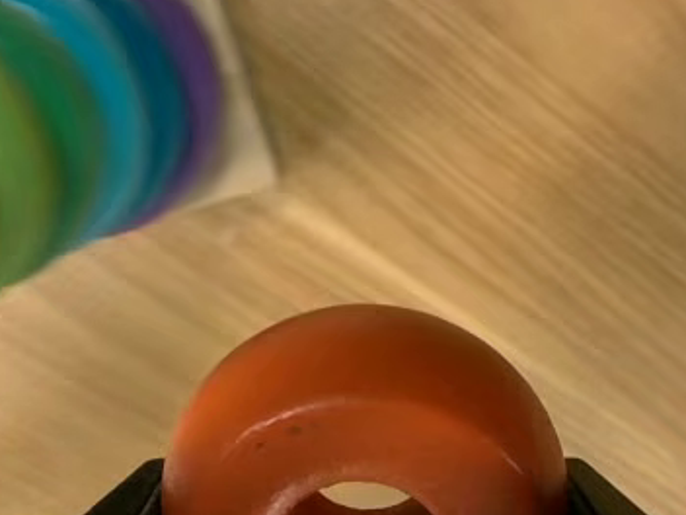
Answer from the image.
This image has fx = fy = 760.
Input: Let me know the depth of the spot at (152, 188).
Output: 17 centimeters
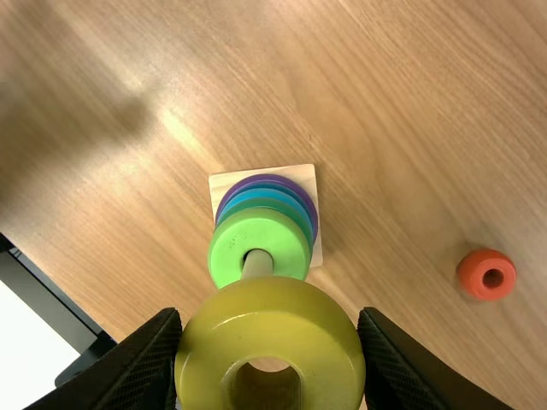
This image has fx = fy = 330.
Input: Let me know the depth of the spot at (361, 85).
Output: 26 centimeters
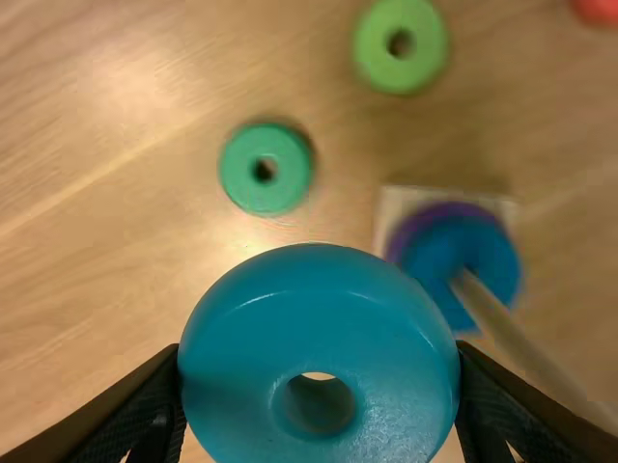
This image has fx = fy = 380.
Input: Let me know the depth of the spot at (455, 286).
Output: 19 centimeters
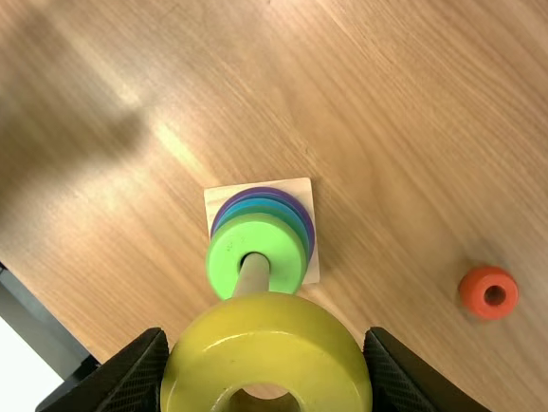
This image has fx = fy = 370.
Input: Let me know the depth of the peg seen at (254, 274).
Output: 16 centimeters
